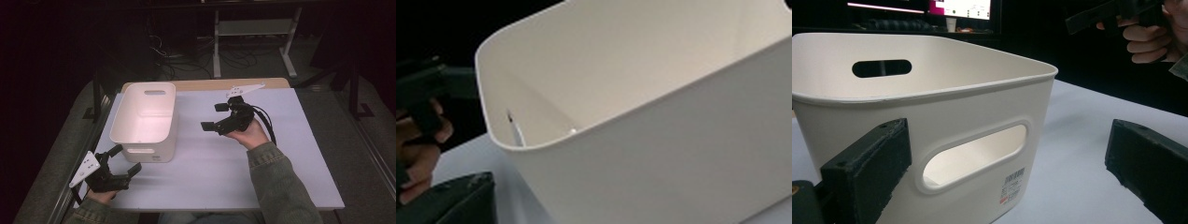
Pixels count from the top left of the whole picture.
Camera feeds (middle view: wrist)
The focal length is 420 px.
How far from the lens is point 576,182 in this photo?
0.747 feet

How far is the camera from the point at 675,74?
42.0 cm

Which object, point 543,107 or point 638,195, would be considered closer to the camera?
point 638,195

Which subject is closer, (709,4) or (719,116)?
(719,116)

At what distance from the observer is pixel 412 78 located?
0.35 m

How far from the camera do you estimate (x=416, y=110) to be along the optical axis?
360 millimetres

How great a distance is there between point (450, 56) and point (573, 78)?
50.2cm

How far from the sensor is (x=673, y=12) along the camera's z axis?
39.3cm

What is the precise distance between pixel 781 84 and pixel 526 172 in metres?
0.15

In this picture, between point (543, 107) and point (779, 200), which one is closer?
point (779, 200)

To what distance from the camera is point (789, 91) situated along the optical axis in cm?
23.6

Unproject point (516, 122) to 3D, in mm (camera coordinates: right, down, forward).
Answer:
(-58, 9, 341)

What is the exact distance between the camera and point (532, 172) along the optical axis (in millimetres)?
224

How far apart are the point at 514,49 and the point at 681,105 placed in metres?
0.19

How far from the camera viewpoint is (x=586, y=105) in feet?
1.34

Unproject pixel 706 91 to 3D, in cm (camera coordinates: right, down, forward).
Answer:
(5.9, -1.1, 21.7)

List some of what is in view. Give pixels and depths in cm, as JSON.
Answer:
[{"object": "bin", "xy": [686, 105], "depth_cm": 21.8}]

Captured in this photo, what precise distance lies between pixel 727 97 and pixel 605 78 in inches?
7.49
